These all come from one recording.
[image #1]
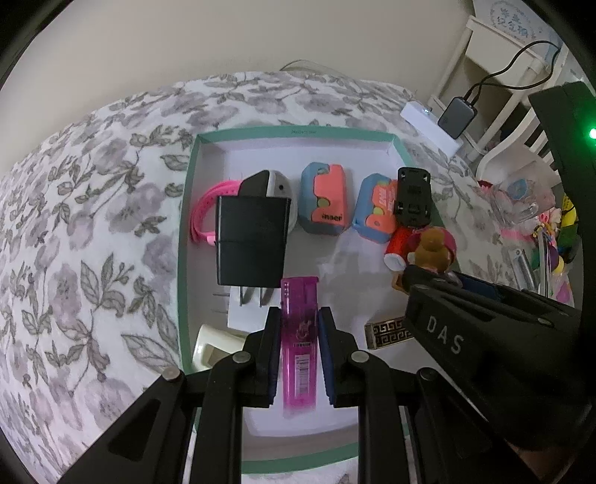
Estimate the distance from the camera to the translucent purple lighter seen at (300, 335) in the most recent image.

Estimated at 11.6 centimeters.

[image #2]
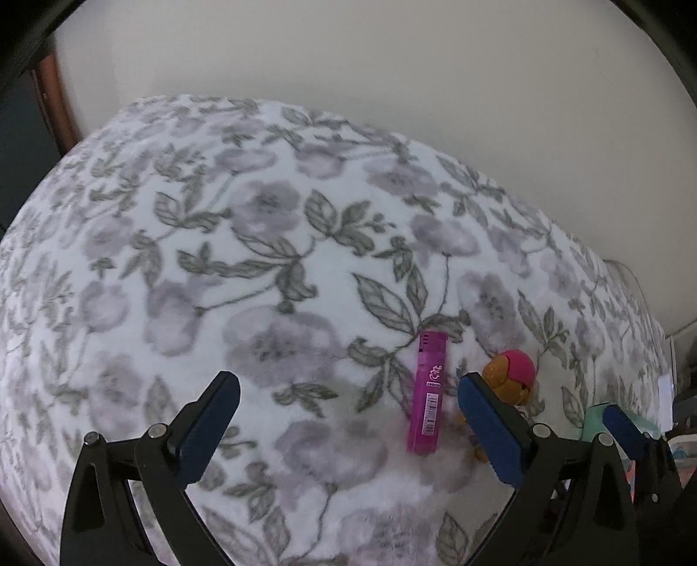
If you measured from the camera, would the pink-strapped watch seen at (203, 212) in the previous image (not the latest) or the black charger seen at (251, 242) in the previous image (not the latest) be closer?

The black charger, by the look of it.

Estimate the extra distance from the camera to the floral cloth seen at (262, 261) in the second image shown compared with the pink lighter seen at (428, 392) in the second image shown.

Close to 3.4 centimeters.

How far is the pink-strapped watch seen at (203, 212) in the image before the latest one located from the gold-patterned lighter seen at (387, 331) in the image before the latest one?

That's roughly 18.2 centimeters.

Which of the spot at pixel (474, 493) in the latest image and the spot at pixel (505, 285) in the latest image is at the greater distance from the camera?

My answer is the spot at pixel (505, 285) in the latest image.

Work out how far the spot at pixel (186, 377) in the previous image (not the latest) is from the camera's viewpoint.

That's 7.1 centimeters.

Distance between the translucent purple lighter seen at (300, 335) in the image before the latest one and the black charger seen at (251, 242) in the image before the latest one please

It's about 5.6 centimeters.

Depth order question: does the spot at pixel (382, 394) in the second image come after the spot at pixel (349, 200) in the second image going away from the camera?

no

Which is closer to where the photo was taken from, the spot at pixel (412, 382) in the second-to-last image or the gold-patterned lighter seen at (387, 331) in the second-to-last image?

The spot at pixel (412, 382) in the second-to-last image, I think.

